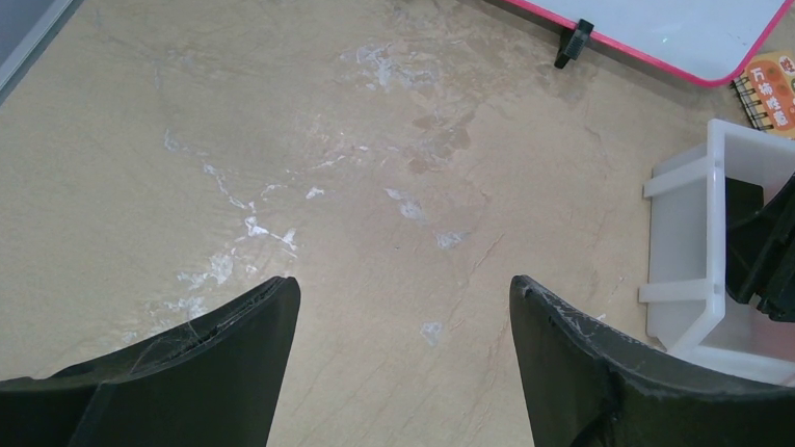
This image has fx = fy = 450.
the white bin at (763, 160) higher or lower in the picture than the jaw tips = higher
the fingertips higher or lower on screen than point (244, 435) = higher
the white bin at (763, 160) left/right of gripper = right
